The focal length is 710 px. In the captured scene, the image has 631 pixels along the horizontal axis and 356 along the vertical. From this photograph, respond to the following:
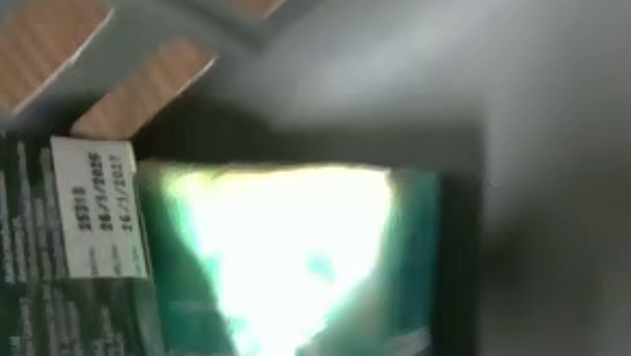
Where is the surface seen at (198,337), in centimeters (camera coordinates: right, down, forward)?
(-1.9, 2.7, 12.4)

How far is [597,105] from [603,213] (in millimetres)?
19

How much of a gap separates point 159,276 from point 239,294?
0.016 m

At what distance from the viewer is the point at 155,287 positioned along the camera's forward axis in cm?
12.8

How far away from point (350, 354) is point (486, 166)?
0.133ft

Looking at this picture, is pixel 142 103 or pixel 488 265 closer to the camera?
pixel 488 265

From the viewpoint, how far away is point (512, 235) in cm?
12.0

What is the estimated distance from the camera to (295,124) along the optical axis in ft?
0.454

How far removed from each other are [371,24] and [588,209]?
5.2 cm

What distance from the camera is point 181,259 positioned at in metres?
0.127

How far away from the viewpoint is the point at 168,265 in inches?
5.04

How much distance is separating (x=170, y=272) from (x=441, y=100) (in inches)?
2.23

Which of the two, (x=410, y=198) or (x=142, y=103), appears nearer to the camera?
(x=410, y=198)

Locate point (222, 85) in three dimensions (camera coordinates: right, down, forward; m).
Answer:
(-0.017, -0.018, 0.143)

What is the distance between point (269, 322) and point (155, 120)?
5.1 cm

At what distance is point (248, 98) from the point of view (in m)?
0.142

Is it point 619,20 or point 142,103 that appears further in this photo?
point 142,103

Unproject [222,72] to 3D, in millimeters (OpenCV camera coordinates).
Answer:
(-17, -20, 142)

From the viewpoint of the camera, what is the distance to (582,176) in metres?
0.115

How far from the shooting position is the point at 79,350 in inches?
4.60

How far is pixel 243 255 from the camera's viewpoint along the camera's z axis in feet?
0.400
